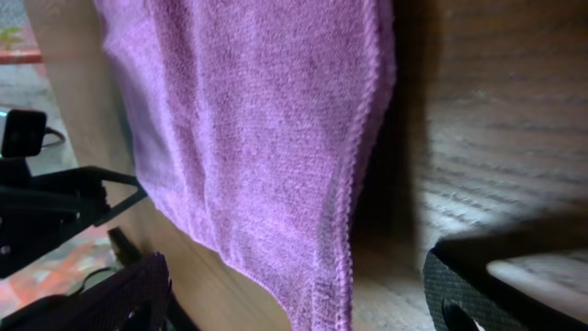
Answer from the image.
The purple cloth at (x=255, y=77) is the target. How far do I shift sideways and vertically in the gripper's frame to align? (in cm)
Move the gripper 1.5 cm left and 5.2 cm up.
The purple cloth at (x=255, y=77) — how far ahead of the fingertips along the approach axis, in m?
About 0.060 m, forward only.
